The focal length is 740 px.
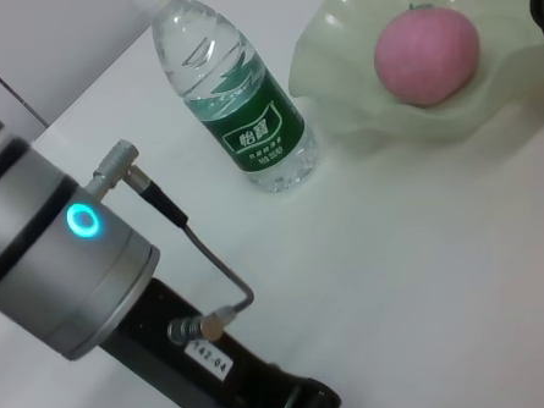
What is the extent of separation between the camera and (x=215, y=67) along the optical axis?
47.8 centimetres

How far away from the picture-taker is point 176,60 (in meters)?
0.477

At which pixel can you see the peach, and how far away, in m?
[426,54], 0.478 m

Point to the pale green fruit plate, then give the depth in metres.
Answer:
(352, 78), 0.553 metres

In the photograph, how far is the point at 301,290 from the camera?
46.9 centimetres

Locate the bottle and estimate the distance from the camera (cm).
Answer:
(230,97), 48.7 cm

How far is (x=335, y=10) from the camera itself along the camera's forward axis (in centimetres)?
57.7

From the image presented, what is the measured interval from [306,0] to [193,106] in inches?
10.91

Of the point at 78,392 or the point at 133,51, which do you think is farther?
the point at 133,51

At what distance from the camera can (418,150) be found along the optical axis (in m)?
0.496

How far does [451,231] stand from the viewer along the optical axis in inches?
17.12

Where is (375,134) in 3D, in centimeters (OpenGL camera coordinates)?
(7.4, 4.9, -53.2)

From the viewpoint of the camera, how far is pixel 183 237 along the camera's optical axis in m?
0.577

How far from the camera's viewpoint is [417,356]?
15.38 inches

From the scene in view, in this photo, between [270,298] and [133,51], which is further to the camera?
[133,51]

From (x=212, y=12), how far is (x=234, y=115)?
2.63 inches

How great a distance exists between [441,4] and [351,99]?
0.379ft

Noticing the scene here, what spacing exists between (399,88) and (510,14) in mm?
104

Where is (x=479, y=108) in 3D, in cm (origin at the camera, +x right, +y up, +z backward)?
(12.0, 5.6, -44.1)

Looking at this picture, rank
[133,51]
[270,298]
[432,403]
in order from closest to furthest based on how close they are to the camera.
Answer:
[432,403], [270,298], [133,51]
